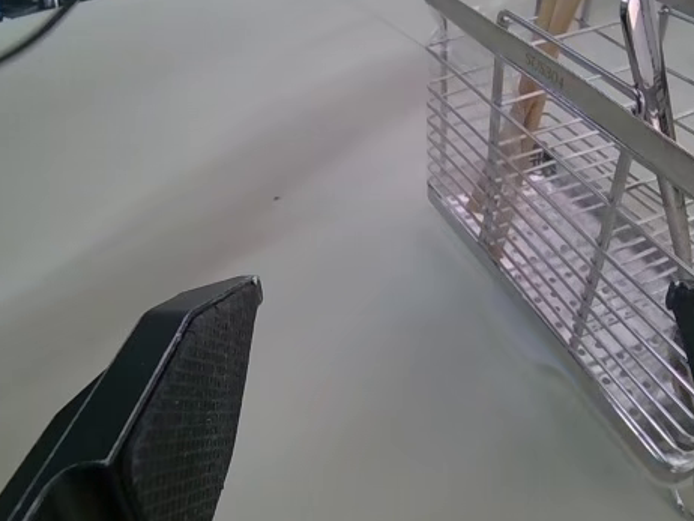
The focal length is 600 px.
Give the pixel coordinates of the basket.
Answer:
(606,195)

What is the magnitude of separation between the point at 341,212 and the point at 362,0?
0.322m

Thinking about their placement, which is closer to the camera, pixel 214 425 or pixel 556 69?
pixel 214 425

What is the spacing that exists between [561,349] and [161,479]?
24.8 cm

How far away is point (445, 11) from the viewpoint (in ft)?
0.840

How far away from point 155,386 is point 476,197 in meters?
0.266

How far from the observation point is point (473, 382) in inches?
10.65

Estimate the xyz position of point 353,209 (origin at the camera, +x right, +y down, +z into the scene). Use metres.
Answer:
(0.005, -0.031, 0.365)

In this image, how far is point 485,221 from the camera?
0.302 meters

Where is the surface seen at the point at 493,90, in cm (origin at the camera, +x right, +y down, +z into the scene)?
(6.2, -7.2, 24.7)

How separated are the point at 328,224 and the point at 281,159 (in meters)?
0.077

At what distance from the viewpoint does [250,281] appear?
0.100m

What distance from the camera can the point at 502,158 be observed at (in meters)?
0.269

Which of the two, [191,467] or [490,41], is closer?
[191,467]

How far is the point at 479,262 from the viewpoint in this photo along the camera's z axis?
12.74 inches

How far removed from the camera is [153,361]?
0.069 meters

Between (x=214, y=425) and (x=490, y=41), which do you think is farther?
(x=490, y=41)

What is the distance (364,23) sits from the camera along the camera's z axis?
0.551 metres
